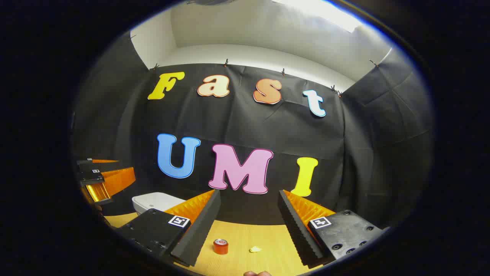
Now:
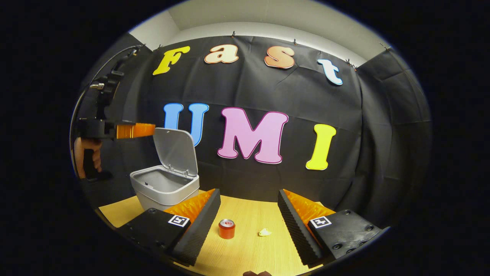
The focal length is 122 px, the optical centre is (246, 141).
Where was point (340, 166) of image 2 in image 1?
[323, 191]
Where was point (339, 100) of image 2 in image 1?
[321, 131]
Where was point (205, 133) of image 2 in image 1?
[196, 166]
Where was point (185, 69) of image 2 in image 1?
[178, 99]
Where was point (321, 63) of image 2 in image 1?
[306, 94]
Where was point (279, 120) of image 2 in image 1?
[264, 156]
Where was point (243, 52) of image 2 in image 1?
[234, 85]
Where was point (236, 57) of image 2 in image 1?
[226, 91]
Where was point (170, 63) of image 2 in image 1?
[165, 89]
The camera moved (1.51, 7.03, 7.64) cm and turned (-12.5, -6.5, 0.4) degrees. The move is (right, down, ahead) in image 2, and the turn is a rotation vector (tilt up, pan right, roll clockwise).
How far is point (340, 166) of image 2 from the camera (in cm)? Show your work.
Same point in image 1: (323, 191)
Lens distortion: too large to triangulate
Depth by eye ≈ 64.6 cm
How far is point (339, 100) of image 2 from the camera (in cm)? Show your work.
Same point in image 1: (321, 131)
Lens distortion: too large to triangulate
Depth by eye ≈ 61.4 cm
